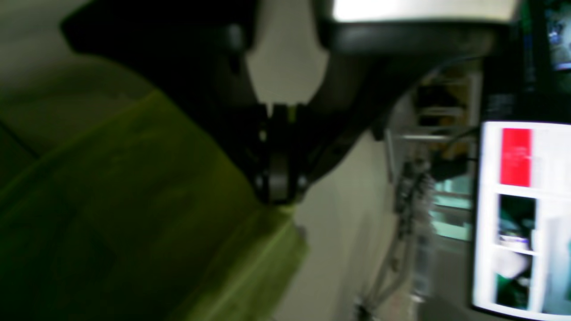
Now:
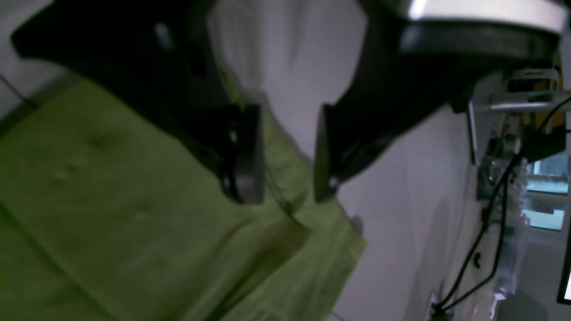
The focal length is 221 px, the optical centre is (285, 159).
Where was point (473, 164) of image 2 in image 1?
[390, 183]
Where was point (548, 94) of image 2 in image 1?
[449, 129]
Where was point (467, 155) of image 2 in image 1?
[386, 176]
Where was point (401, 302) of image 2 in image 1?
[332, 303]
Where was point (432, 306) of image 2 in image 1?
[356, 306]
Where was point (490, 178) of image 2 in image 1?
[404, 194]
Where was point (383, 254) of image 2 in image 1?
[319, 259]
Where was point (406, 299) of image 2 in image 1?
[336, 300]
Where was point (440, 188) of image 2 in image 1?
[364, 202]
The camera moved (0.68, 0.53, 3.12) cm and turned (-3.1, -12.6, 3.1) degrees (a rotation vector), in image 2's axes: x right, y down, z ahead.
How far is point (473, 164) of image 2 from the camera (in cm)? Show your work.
Same point in image 1: (390, 183)
Lens distortion: too large to triangulate
Depth ≈ 57.5 cm
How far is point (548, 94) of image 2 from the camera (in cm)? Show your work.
Same point in image 1: (449, 129)
Lens distortion: too large to triangulate
Depth ≈ 53.0 cm
